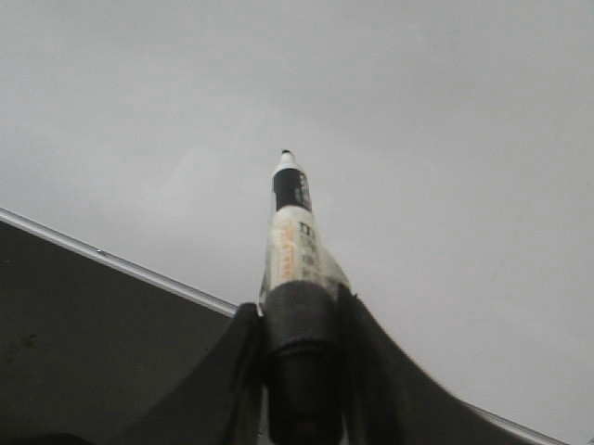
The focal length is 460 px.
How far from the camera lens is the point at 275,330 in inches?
3.77

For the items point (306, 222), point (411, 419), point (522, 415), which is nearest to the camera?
point (411, 419)

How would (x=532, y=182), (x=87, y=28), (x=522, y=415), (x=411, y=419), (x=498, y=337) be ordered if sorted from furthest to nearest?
1. (x=522, y=415)
2. (x=498, y=337)
3. (x=87, y=28)
4. (x=532, y=182)
5. (x=411, y=419)

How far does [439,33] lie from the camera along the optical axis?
11.50 inches

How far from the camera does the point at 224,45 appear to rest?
0.34 meters

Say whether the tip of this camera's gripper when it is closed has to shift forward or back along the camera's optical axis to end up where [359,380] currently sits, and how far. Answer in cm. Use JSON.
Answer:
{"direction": "back", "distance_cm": 3.7}

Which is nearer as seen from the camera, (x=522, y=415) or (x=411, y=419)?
(x=411, y=419)

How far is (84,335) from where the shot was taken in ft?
3.73

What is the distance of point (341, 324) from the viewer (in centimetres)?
9.9

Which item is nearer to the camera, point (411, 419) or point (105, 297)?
point (411, 419)

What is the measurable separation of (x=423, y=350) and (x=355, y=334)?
1.183 feet

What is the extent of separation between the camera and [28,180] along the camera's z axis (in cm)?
46.4

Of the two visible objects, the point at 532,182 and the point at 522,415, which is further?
the point at 522,415

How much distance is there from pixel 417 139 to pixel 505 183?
0.07 meters

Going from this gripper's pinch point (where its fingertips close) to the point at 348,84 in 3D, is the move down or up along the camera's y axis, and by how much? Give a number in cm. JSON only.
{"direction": "up", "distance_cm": 12.2}

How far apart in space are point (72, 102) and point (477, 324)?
39.5 cm

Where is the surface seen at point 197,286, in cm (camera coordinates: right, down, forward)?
(-10.0, 7.7, 47.0)

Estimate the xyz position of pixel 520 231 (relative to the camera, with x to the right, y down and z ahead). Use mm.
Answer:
(166, 14, 339)

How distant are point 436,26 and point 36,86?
0.33 metres

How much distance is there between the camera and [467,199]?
1.112ft

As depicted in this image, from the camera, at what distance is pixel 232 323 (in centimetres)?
10.1

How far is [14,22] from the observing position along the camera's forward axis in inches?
14.86

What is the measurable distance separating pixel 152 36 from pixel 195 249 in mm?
195

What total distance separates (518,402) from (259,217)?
28.9 centimetres

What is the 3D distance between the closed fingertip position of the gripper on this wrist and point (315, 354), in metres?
0.03

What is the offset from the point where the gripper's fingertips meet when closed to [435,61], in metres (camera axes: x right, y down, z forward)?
(0.089, -0.130, 0.184)

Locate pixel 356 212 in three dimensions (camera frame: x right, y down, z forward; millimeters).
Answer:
(51, 1, 371)
